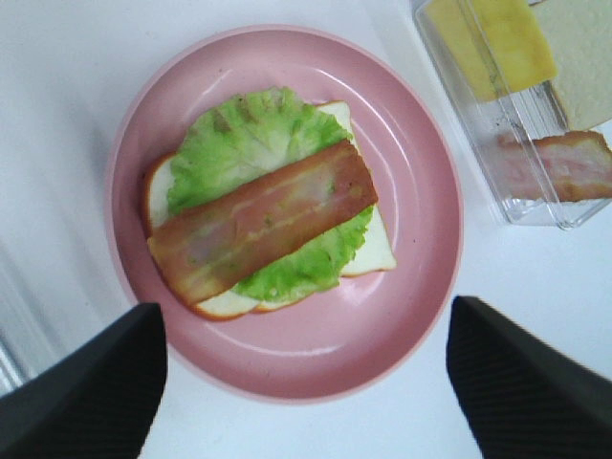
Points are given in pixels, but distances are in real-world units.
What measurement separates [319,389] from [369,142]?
153 mm

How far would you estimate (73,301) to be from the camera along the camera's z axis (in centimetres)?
23.9

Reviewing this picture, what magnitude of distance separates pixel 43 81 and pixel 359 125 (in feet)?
0.587

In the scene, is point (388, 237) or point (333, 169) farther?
point (388, 237)

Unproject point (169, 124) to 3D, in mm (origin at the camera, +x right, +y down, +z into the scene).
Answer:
(-72, -45, 253)

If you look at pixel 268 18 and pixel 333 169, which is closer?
pixel 333 169

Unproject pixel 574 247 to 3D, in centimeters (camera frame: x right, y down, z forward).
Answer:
(21.8, 3.1, 38.4)

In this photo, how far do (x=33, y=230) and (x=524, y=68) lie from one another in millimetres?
286

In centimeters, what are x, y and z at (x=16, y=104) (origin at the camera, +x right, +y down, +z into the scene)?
(-14.3, -5.2, 23.6)

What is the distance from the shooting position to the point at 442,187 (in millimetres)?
303

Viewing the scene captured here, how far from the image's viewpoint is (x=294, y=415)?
276 millimetres

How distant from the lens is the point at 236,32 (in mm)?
252

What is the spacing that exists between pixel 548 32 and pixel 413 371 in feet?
0.889

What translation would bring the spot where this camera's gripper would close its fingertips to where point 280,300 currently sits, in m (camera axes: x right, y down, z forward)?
(-0.013, 0.017, 0.130)

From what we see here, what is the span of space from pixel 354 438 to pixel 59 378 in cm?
24.5

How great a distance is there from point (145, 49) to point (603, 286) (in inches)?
15.35

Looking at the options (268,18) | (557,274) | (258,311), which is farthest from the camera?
(557,274)

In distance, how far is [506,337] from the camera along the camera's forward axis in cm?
9.5

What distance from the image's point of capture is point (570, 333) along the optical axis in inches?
14.63

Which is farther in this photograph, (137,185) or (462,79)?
(462,79)

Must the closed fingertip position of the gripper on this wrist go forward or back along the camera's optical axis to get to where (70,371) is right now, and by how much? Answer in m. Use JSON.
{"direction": "back", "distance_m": 0.036}

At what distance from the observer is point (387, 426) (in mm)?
298

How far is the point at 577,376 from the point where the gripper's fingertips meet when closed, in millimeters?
61

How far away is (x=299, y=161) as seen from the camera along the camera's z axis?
260 mm

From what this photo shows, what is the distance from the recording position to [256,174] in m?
0.253

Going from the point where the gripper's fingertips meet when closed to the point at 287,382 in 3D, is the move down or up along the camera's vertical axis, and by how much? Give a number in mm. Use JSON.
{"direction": "down", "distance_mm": 63}

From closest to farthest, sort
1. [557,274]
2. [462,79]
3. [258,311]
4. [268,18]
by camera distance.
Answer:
[258,311] < [268,18] < [462,79] < [557,274]
